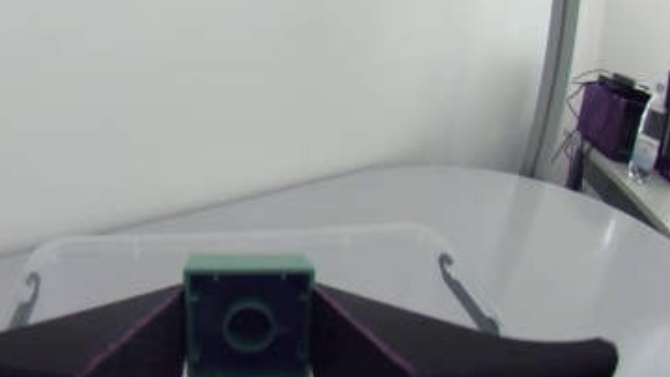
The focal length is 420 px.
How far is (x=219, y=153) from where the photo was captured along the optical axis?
63.5 centimetres

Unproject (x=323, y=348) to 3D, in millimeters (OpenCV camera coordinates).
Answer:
(-1, 33, 85)

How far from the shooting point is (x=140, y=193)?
571 mm

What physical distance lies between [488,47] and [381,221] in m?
0.65

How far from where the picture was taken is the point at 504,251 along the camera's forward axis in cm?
63.4

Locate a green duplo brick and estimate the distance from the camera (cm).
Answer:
(249,321), 9.3 cm

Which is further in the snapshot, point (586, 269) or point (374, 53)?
point (374, 53)

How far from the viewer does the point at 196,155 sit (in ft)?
2.00

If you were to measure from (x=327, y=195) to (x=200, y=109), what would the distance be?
0.27m

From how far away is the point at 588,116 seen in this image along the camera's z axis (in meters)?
1.24

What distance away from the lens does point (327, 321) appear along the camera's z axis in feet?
0.28

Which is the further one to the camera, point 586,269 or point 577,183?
point 577,183

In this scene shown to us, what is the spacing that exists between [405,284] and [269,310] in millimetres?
232

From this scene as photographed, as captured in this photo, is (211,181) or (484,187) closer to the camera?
(211,181)

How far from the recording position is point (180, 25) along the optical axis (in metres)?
0.51

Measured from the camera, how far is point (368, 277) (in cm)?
31.4

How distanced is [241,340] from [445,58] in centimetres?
93.4

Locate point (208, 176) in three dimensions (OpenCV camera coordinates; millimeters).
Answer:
(-197, -19, 639)
